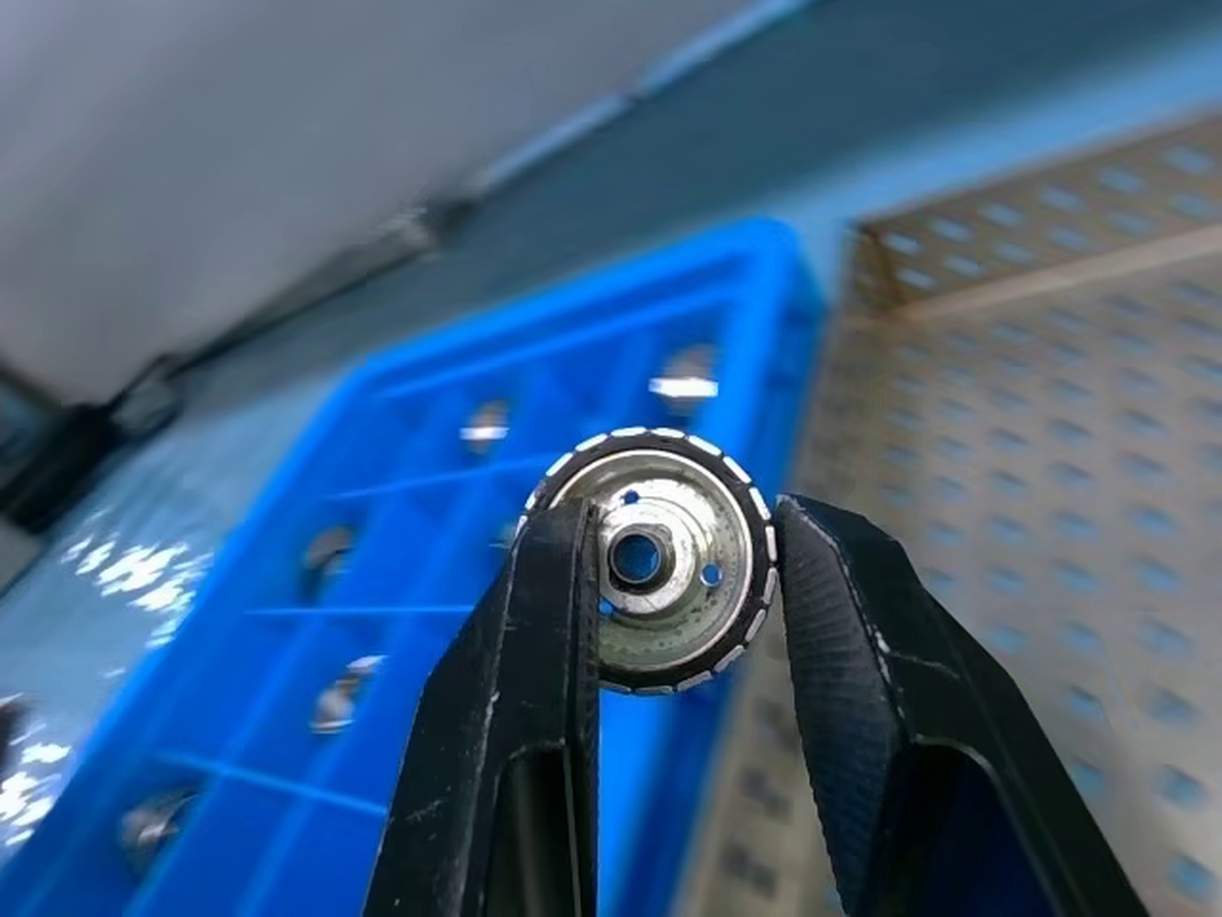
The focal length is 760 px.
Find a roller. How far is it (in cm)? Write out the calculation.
Location: (659, 562)
Edge pixels: (600, 437), (724, 667)
Size in the image = sqrt((724 - 600)^2 + (667 - 437)^2) = 261 px
Physical size: about 3.5 cm
Depth = focal length * physical size / size in the image = 760 * 3.5 / 261 = 10.2 cm
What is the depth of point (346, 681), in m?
0.252
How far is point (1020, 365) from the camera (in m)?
0.218
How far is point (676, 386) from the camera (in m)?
0.245
